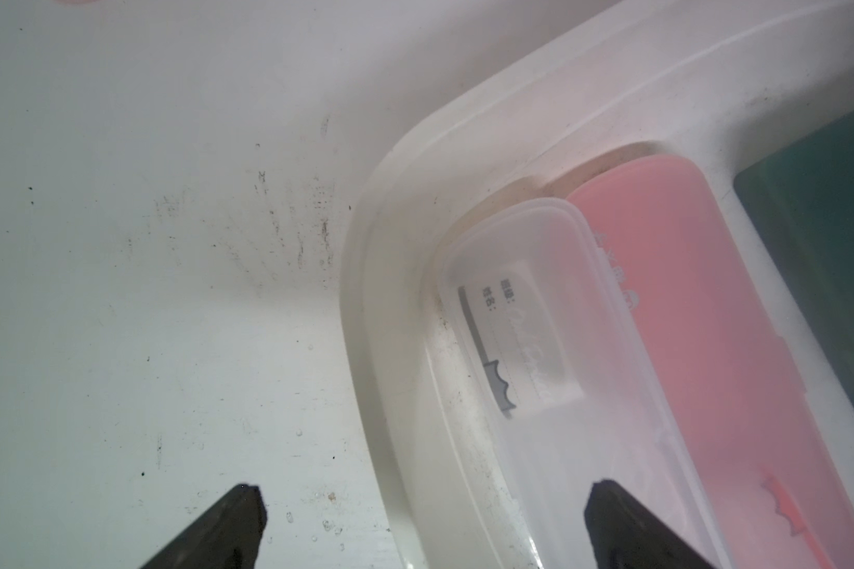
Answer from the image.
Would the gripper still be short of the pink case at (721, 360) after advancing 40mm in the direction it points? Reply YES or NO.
YES.

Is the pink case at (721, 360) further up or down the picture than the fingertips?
Up.

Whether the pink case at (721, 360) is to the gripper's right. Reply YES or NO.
YES.

